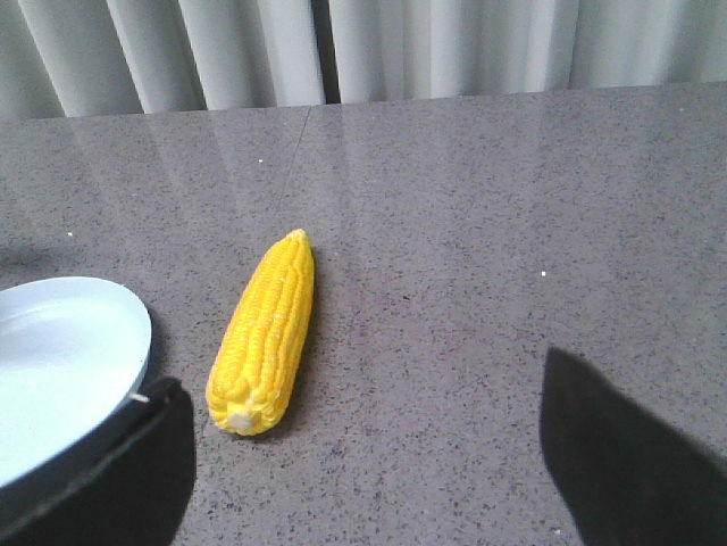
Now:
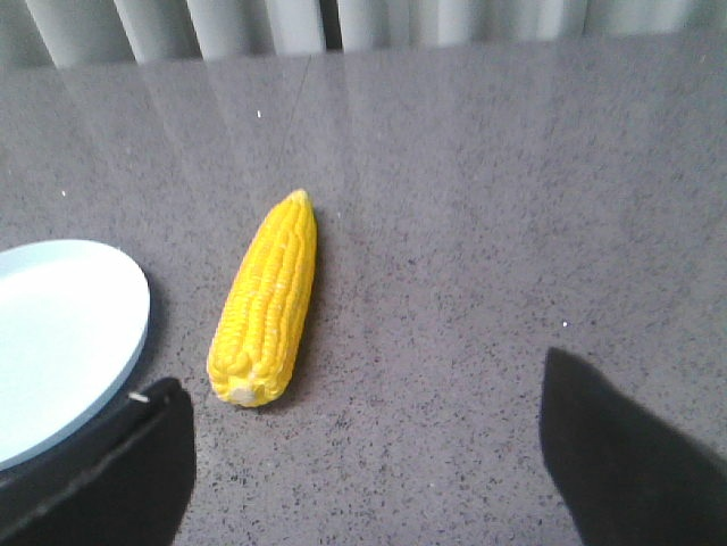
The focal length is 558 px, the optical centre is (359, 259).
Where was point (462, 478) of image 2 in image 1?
[456, 504]
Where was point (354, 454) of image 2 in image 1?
[349, 482]
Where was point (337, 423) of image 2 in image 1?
[333, 452]
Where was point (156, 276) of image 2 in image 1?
[157, 313]
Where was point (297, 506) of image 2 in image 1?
[291, 533]
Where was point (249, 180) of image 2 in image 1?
[250, 221]
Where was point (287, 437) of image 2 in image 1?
[283, 465]
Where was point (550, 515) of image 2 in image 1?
[543, 540]
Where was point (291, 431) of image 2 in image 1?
[287, 460]
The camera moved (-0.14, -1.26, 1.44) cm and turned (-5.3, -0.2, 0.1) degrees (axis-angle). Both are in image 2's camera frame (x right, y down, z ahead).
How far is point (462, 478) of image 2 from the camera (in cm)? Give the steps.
Match in image 1: (456, 504)
Lens distortion: small
Corrected for the turn = (456, 504) rotated by (5.3, 0.2, -0.1) degrees = (455, 445)
Disparity in y = 445 - 478 = -33 px
Pixels from centre = 445 - 259 = 186 px
Depth = (focal length * move down - pixels from centre * move ahead) / disparity = (558 * (-1.26) - 186 * 1.44) / (-33) = (-703.08 - 267.84) / (-33) = -970.92 / (-33) = 29.4 cm
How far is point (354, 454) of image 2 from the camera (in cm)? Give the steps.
Match in image 1: (349, 482)
Lens distortion: small
Corrected for the turn = (349, 482) rotated by (5.3, 0.2, -0.1) degrees = (352, 424)
Disparity in y = 424 - 454 = -30 px
Pixels from centre = 424 - 259 = 165 px
Depth = (focal length * move down - pixels from centre * move ahead) / disparity = (558 * (-1.26) - 165 * 1.44) / (-30) = (-703.08 - 237.6) / (-30) = -940.68 / (-30) = 31.4 cm
